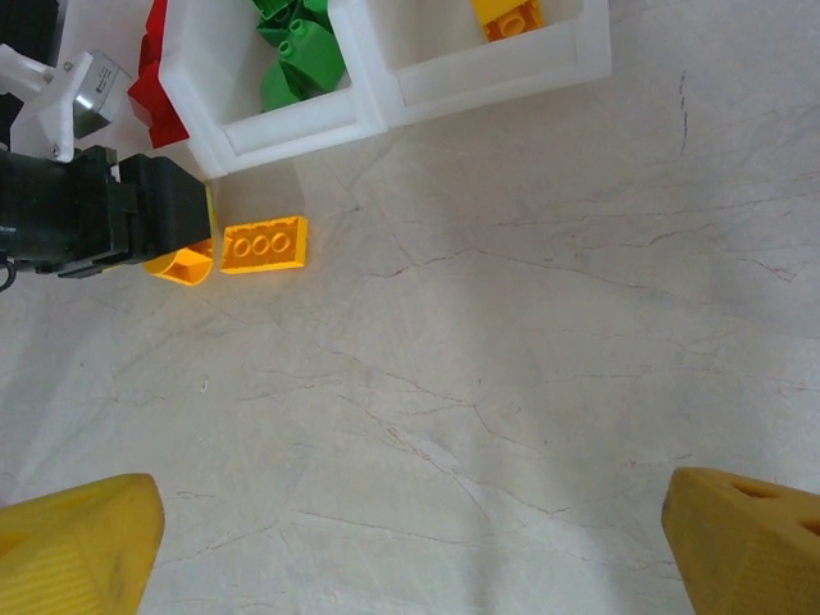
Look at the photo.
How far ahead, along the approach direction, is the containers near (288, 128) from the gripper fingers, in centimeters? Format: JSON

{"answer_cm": 25.2}

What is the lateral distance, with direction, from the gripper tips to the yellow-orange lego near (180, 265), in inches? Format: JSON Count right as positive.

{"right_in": -6.1}

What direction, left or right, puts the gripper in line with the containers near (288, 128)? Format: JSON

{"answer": "left"}

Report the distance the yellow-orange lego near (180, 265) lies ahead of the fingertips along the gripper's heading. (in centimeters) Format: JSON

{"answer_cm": 24.8}

